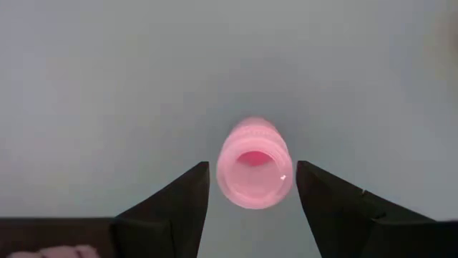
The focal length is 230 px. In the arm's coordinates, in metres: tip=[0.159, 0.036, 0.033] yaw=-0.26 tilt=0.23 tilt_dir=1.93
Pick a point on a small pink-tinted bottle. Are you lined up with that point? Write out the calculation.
Small pink-tinted bottle: pixel (240, 179)
Going straight down, the gripper lands at: (251, 170)
Offset right in the image ≈ -0.004 m
Offset up in the image ≈ 0.000 m
Image right, in the arm's axes = (cos(yaw), sin(yaw)) = (cos(-0.26), sin(-0.26)) = (0.966, -0.257)
Image up, in the arm's axes = (-sin(yaw), cos(yaw)) = (0.257, 0.966)
Move = offset right × image right + offset up × image up = -0.004 × (0.966, -0.257) + 0.000 × (0.257, 0.966) = (-0.004, 0.001) m
New position = tip + move = (0.159, 0.036) + (-0.004, 0.001) = (0.155, 0.037) m
Distance to move = √((-0.004)² + 0.001²) = 0.004 m
Lined up (within 0.02 m)? 0.004 < 0.02, so yes
